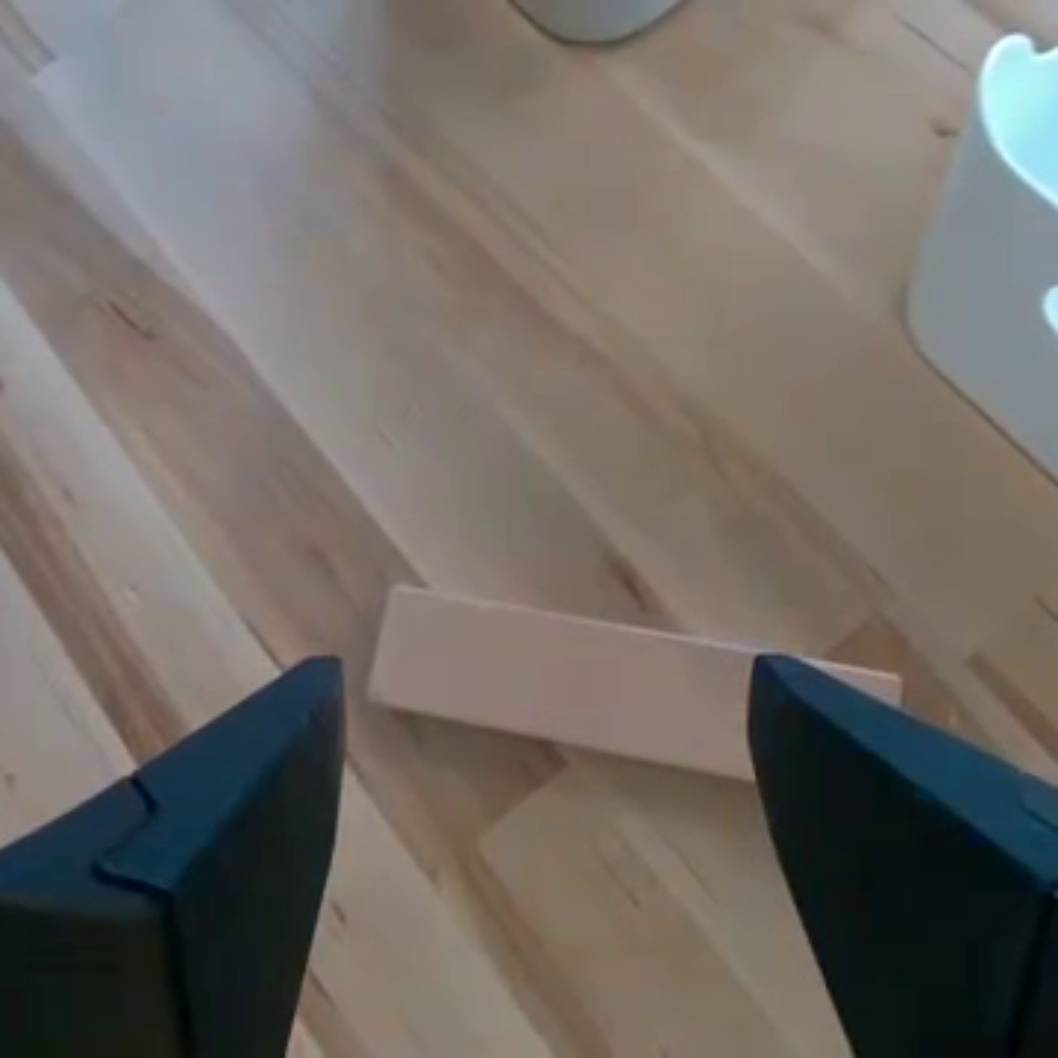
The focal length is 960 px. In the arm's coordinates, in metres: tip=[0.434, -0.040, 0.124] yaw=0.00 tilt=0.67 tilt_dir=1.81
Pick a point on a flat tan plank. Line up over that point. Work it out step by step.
Flat tan plank: pixel (627, 683)
Spot straight below the gripper: (610, 760)
Offset right in the image ≈ 0.005 m
Offset up in the image ≈ 0.018 m
Image right, in the arm's axes = (cos(yaw), sin(yaw)) = (cos(0.00), sin(0.00)) = (1.000, 0.000)
Image up, in the arm's axes = (-sin(yaw), cos(yaw)) = (0.000, 1.000)
Move = offset right * image right + offset up * image up = 0.005 * (1.000, 0.000) + 0.018 * (0.000, 1.000) = (0.005, 0.018) m
Target = tip + move = (0.434, -0.040) + (0.005, 0.018) = (0.439, -0.022) m
Distance to move = sqrt(0.005^2 + 0.018^2) = 0.019 m
Lined up already (within 0.02 m)? 0.019 < 0.02, so yes
